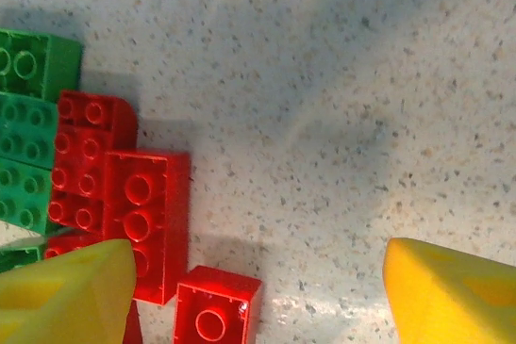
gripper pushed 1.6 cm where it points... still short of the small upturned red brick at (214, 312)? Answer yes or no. yes
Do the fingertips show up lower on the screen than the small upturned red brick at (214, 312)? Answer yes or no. no
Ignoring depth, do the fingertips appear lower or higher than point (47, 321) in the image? higher
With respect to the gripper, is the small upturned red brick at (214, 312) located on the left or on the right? left
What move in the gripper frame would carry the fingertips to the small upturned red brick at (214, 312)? 1.7 cm to the left, 6.1 cm down and 3.0 cm forward
